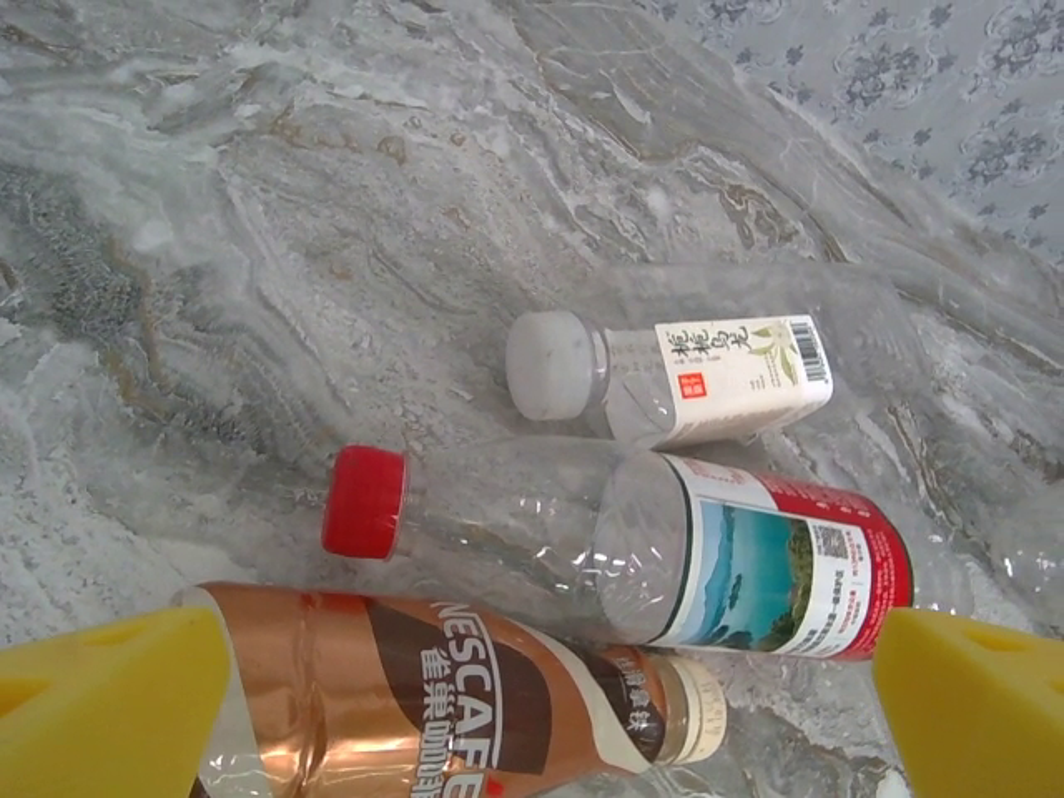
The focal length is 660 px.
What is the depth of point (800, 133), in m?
0.436
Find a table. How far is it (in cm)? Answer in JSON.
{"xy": [250, 250], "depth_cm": 24.5}
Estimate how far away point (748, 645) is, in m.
0.207
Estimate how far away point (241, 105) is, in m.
0.271
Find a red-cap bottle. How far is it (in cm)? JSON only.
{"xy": [665, 549], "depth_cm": 18.8}
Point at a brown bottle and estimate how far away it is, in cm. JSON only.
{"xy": [449, 690], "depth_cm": 15.3}
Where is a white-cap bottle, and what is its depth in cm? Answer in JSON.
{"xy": [674, 379], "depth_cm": 23.6}
